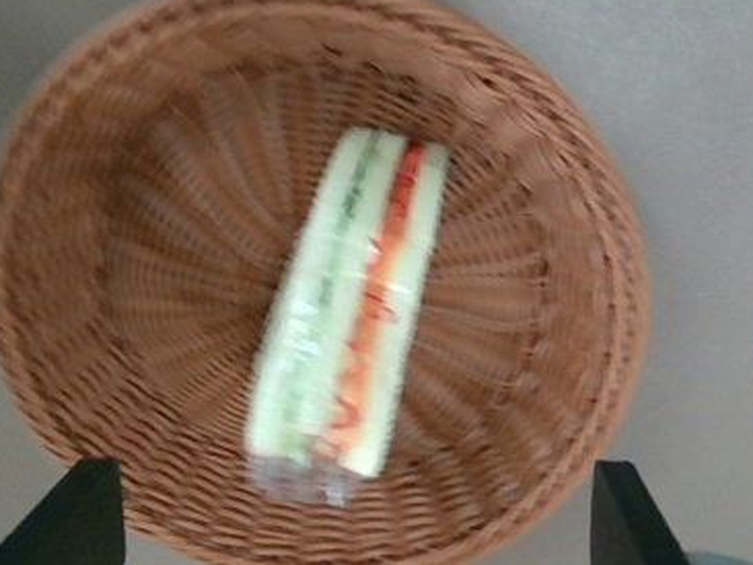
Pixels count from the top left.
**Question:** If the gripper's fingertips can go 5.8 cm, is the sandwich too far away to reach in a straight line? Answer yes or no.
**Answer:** Yes.

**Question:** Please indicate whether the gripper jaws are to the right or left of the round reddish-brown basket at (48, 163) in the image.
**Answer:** right

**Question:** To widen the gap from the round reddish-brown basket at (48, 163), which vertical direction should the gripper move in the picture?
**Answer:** down

